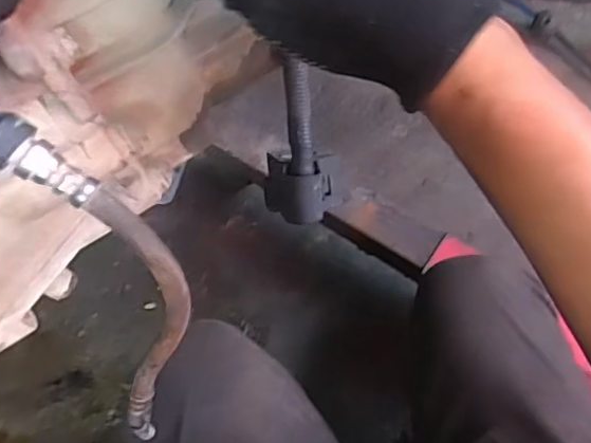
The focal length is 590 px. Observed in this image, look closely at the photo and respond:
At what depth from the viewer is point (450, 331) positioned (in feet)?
1.855

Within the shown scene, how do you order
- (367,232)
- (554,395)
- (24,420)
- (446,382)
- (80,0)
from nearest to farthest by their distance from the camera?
(80,0) → (554,395) → (446,382) → (367,232) → (24,420)

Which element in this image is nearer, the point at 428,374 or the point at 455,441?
the point at 455,441

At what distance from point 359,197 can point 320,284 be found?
18.0cm

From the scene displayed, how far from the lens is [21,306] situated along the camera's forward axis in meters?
0.384

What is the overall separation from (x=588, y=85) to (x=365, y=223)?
551 millimetres

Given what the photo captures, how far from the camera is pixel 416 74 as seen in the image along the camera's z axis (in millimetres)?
200

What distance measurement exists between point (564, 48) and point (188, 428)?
2.945 ft

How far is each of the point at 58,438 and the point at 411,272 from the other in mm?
510

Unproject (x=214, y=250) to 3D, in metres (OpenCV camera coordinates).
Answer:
(-0.115, 0.041, 0.916)

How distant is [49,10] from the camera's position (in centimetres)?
28.5

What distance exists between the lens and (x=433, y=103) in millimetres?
205

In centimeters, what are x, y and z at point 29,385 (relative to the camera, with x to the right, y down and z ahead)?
(-34.9, 22.0, 88.4)

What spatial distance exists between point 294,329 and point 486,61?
2.359 feet

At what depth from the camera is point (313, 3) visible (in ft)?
0.644

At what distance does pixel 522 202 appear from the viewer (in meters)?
0.210

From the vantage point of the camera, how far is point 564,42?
3.341 ft

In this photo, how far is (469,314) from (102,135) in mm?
388

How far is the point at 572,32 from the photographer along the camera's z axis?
1.032 m

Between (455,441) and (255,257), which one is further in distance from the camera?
(255,257)

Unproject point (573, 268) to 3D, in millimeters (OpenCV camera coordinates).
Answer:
(109, 19, 219)

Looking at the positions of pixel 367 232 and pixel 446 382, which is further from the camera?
pixel 367 232

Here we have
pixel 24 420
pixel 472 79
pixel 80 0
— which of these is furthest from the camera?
pixel 24 420
